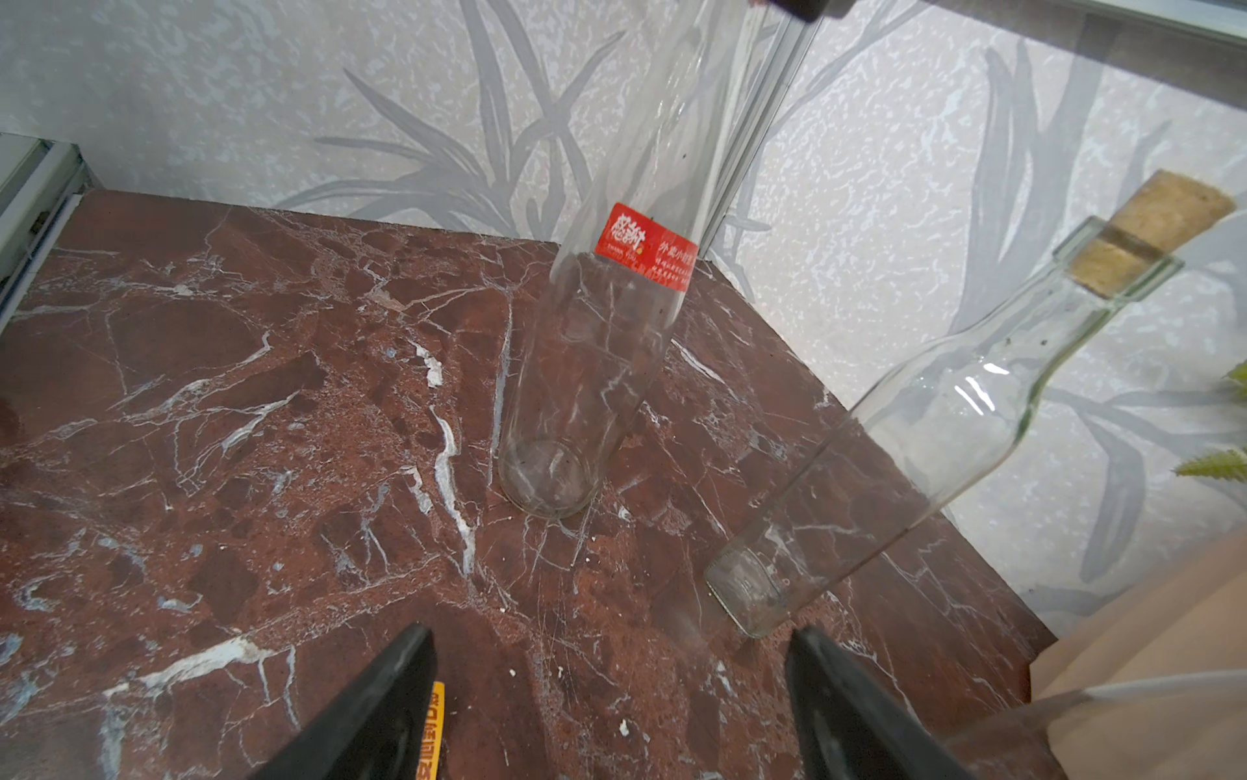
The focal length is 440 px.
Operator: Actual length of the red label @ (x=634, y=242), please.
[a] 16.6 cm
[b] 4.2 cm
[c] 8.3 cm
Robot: [b]
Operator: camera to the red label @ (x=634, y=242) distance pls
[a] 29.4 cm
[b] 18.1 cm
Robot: [b]
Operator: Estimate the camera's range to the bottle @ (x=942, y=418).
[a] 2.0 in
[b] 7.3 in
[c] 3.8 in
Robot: [b]
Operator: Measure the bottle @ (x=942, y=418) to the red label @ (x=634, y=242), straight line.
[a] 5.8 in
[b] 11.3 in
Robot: [a]
